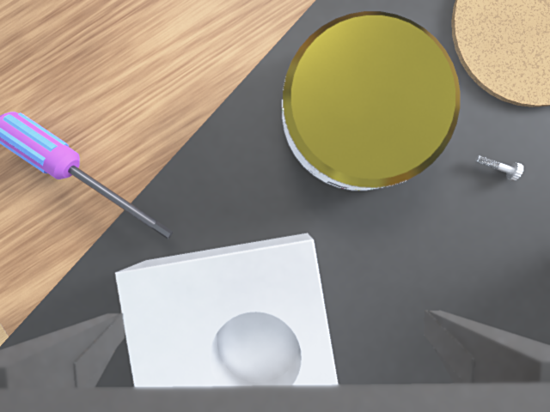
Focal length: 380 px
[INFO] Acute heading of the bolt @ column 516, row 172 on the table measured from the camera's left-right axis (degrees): 20°
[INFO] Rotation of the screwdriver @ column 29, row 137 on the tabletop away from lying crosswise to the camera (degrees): 34°
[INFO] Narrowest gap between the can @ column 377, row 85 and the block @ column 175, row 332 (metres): 0.030m
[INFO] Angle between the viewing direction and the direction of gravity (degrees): 1°
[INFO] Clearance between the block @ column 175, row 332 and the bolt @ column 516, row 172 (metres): 0.099m
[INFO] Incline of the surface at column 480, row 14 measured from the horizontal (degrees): 0°
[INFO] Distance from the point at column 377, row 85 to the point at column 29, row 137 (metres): 0.179m
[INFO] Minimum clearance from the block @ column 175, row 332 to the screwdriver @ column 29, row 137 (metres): 0.010m
